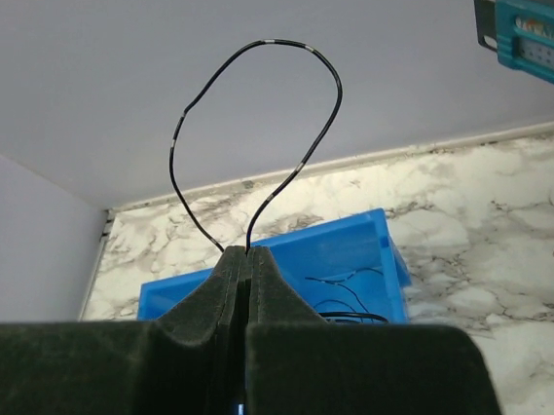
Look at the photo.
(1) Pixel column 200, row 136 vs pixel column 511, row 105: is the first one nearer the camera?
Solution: no
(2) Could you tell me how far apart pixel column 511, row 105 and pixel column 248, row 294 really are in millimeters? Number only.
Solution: 473
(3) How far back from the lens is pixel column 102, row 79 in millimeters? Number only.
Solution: 473
